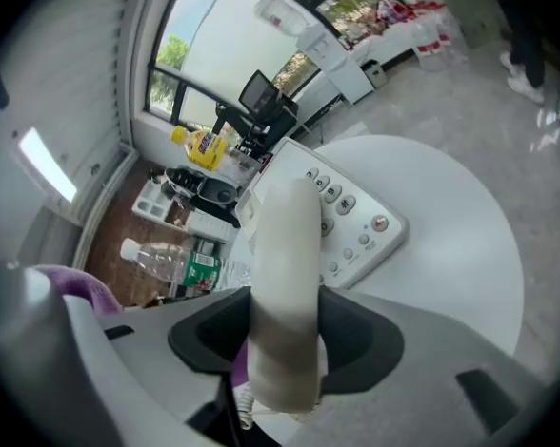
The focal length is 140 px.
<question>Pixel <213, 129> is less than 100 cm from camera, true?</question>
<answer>no</answer>
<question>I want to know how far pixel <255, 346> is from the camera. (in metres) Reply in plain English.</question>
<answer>From the lens, pixel <255, 346> is about 0.084 m away.</answer>
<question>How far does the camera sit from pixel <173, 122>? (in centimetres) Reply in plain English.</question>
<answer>The camera sees pixel <173, 122> at a depth of 196.8 cm.</answer>
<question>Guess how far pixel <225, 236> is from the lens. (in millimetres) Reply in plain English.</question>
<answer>The estimated depth of pixel <225, 236> from the camera is 2739 mm.</answer>
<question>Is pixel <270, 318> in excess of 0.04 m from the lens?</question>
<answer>yes</answer>
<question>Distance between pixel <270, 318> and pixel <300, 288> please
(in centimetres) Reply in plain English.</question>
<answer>The segment joining pixel <270, 318> and pixel <300, 288> has a length of 2.7 cm.</answer>
